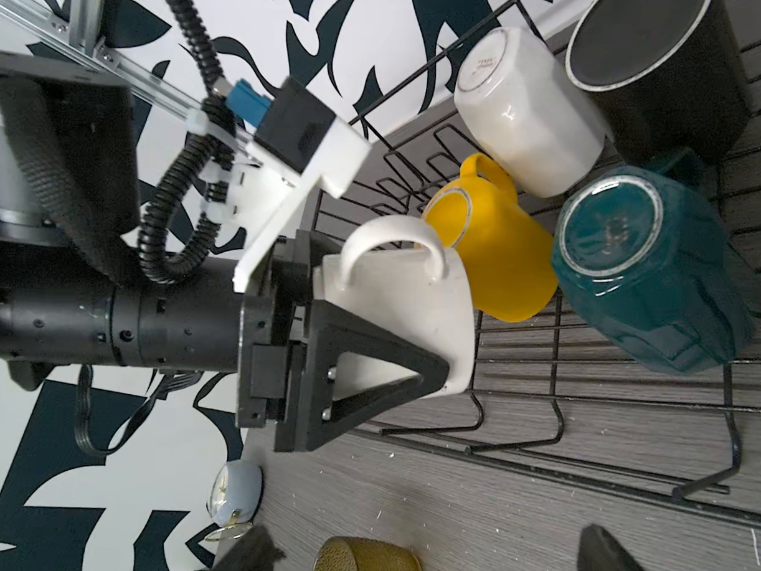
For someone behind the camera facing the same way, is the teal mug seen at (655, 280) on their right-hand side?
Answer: yes
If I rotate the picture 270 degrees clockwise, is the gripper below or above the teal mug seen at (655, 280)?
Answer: below
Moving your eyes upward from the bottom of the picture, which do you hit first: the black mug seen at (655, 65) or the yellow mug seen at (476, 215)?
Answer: the yellow mug
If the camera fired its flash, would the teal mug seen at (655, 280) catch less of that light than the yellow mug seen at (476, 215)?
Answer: no
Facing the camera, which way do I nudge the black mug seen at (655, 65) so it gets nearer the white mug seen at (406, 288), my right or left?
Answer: right
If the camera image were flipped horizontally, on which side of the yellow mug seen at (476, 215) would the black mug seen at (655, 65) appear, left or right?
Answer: left
